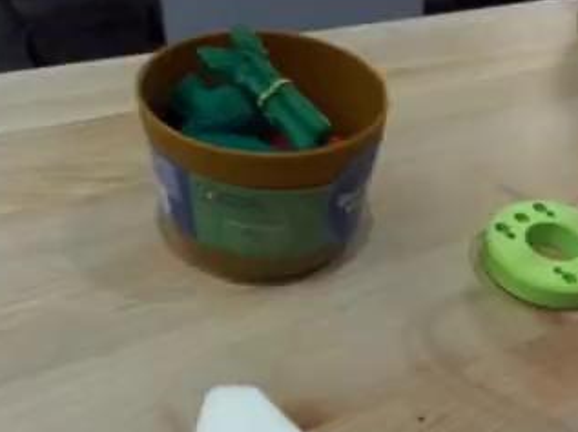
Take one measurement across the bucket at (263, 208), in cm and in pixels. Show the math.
True size ≈ 11.8 cm
Edge pixels: (152, 155), (374, 155)
Apparent size = 374 − 152 = 222 px
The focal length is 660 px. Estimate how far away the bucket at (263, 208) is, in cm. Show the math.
Distance from the camera = focal length × true size ÷ apparent size = 660 × 11.8 ÷ 222 = 35.1 cm
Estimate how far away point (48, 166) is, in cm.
45.8
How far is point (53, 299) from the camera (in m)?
0.377
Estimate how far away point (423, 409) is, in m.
0.352
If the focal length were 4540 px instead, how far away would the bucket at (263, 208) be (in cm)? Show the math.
Distance from the camera = focal length × true size ÷ apparent size = 4540 × 11.8 ÷ 222 = 241.3 cm
